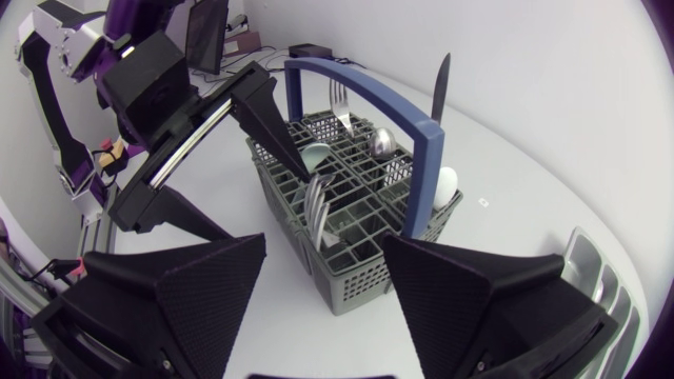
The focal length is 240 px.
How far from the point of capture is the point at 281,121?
16.4 centimetres

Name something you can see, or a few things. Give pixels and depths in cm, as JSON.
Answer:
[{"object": "spoon", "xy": [381, 140], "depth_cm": 23.7}, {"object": "knife", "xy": [440, 85], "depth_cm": 19.2}]

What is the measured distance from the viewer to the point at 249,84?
0.514 ft

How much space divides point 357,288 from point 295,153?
0.125 metres

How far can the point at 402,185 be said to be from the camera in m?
0.218

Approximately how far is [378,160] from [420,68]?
588 millimetres

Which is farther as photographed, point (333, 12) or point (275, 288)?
point (333, 12)

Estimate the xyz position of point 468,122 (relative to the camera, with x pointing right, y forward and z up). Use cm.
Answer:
(37.2, 54.3, 14.5)

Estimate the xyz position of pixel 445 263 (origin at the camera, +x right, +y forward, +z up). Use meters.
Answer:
(0.034, 0.060, -0.025)

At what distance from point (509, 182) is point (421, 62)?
1.538 ft

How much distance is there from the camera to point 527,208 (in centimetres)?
32.1

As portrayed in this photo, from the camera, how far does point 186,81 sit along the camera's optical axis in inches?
4.49

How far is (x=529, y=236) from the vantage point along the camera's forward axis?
279mm

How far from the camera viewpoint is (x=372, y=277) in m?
0.185

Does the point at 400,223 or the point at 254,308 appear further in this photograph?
the point at 254,308

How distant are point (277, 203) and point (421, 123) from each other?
0.181 metres

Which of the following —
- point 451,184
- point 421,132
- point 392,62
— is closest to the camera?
point 421,132

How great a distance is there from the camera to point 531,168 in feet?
1.305
